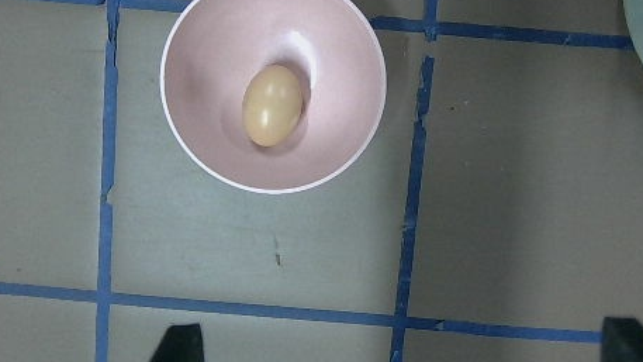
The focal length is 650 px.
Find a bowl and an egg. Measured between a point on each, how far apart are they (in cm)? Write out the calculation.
Bowl: pixel (260, 19), depth ~ 48.2 cm
Egg: pixel (273, 99), depth ~ 46.3 cm
Difference in the image plane ~ 6.1 cm
Depth difference = 48.2 - 46.3 = 1.9 cm
Distance = sqrt(difference in the image plane**2 + depth difference**2) = sqrt(6.1**2 + 1.9**2) = 6.4 cm
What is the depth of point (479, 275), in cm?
52.0
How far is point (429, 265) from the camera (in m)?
0.519
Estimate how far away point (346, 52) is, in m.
0.476
